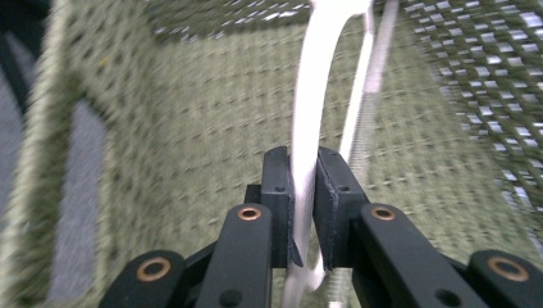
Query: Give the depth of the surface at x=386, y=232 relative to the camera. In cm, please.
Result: About 6.4 centimeters
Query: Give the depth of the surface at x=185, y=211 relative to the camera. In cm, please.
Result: About 19.1 centimeters
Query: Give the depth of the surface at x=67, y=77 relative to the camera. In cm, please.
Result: About 10.7 centimeters
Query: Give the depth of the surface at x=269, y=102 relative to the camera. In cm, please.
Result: About 23.2 centimeters
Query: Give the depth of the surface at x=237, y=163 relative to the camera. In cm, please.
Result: About 20.7 centimeters
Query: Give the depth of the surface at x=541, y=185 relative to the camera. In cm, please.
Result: About 17.9 centimeters
